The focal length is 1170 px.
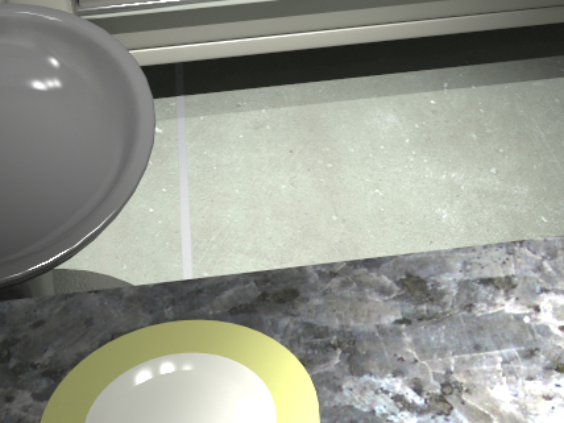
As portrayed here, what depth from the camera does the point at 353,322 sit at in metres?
1.02

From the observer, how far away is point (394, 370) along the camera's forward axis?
971 millimetres

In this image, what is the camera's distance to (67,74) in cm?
160

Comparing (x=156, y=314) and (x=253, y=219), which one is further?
(x=253, y=219)

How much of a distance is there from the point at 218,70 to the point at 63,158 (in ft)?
5.48

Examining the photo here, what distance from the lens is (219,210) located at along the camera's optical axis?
271 cm

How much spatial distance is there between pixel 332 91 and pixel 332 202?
458 millimetres

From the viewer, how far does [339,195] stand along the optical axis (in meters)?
2.72

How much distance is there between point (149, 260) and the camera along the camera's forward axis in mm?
2591

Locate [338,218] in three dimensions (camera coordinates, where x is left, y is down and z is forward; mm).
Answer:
(-128, 15, 2655)

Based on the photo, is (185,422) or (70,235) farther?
(70,235)

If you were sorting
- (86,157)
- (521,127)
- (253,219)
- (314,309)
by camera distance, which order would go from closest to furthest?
(314,309) < (86,157) < (253,219) < (521,127)

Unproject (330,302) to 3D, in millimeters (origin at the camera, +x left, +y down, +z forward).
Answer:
(-43, 81, 1040)

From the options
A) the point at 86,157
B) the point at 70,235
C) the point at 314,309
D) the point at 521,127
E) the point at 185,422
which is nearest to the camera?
the point at 185,422

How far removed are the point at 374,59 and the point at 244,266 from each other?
0.87 meters

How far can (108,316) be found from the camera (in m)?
1.05

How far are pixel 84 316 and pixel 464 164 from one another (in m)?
1.84

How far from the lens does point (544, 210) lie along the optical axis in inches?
103

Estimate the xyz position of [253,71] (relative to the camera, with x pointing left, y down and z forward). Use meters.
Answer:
(0.08, -0.38, 3.15)

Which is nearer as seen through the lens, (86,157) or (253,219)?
(86,157)

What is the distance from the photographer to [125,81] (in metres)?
1.52

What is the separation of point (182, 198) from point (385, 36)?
0.63 metres

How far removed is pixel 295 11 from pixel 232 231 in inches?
21.5
